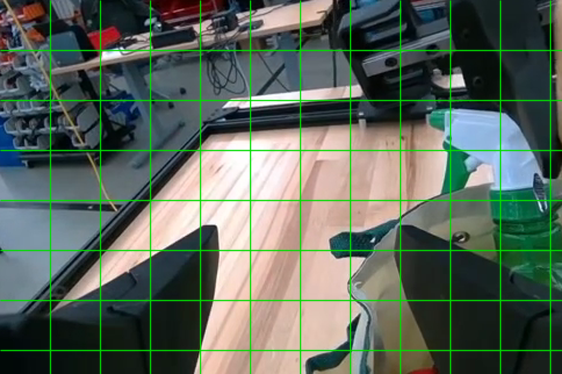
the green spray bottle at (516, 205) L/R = right
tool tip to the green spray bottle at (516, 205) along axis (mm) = 85
